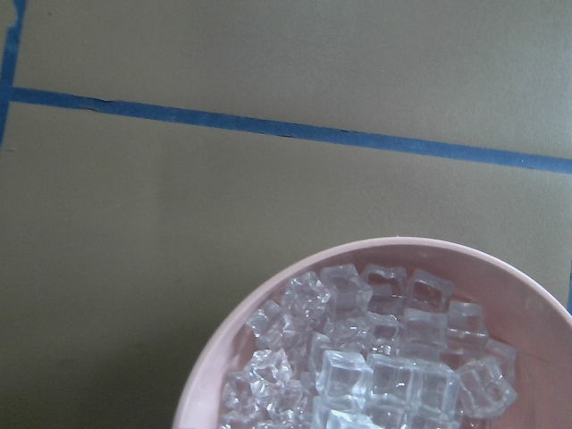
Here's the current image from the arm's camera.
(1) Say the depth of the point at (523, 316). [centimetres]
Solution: 21.0 centimetres
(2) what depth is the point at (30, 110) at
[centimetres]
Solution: 27.8 centimetres
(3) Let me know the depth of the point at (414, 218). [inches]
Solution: 11.2 inches
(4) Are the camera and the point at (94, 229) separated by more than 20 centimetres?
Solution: yes
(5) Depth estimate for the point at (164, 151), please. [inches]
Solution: 11.0 inches
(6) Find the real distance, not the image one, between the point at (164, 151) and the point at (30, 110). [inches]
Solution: 3.7 inches
